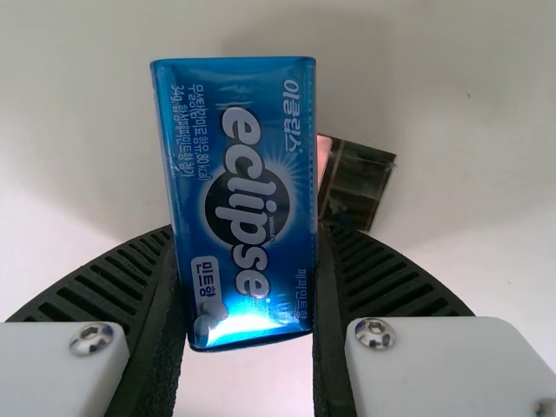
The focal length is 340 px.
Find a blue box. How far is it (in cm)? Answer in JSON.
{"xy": [238, 136], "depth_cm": 7.9}
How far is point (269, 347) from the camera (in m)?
0.153
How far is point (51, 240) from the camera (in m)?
0.132
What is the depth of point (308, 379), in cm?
16.1
